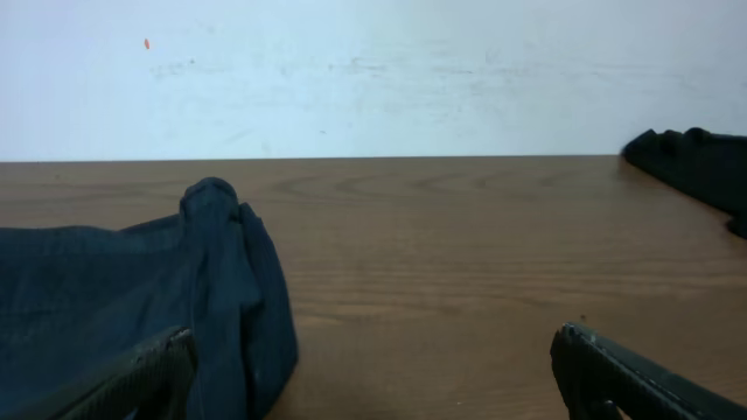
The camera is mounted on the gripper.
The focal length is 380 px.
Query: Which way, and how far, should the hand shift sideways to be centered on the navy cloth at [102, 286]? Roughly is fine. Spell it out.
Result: left twenty-two centimetres
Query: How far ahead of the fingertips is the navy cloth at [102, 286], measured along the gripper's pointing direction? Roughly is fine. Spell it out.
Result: seventeen centimetres
